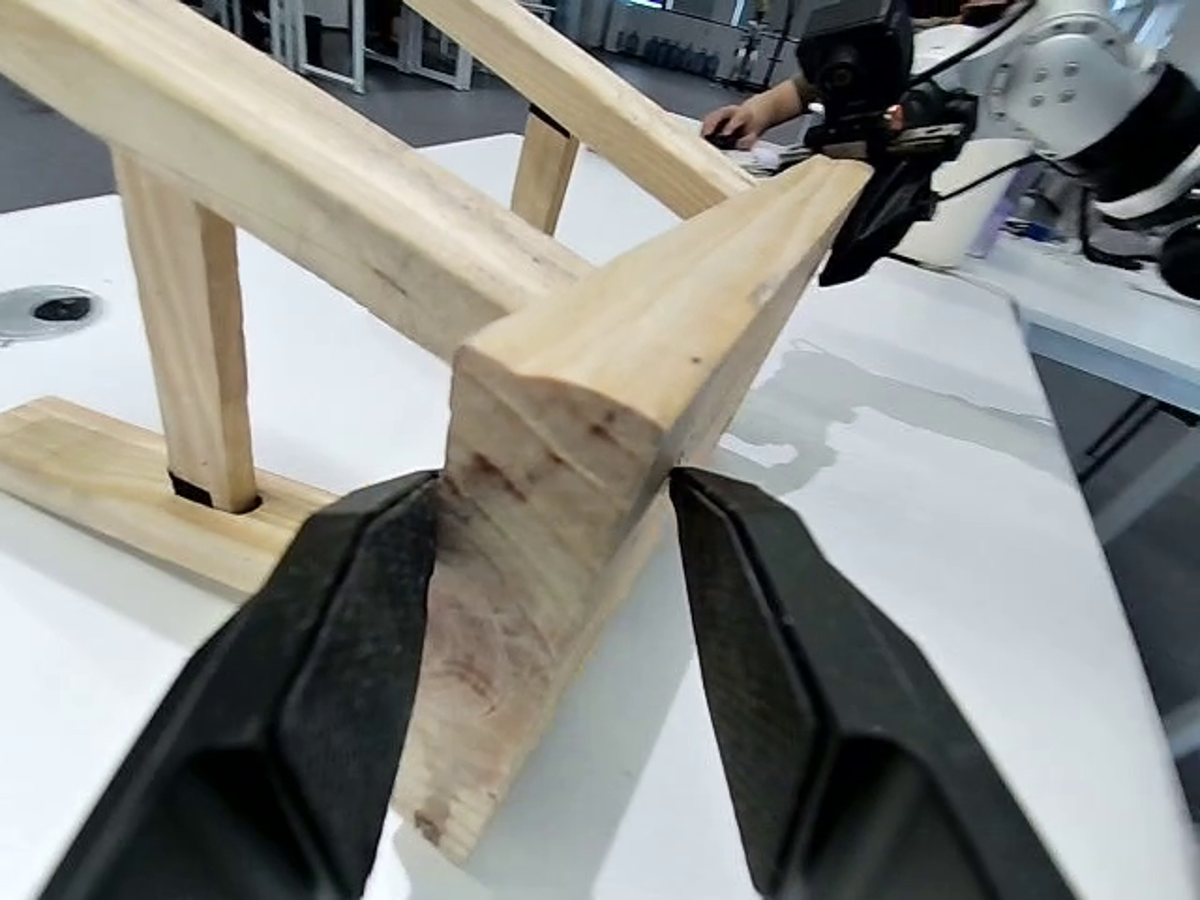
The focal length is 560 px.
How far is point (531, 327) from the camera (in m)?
0.084
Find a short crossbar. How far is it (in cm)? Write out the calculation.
Position in the image: (188, 357)
Endpoints: (147, 335), (243, 318)
Apparent size = sqrt((243 - 147)^2 + (335 - 318)^2) = 97 px
Actual size ≈ 2.7 cm
Depth = focal length * actual size / apparent size = 560 * 2.7 / 97 = 15.6 cm
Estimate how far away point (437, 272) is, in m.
0.098
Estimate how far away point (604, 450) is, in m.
0.076
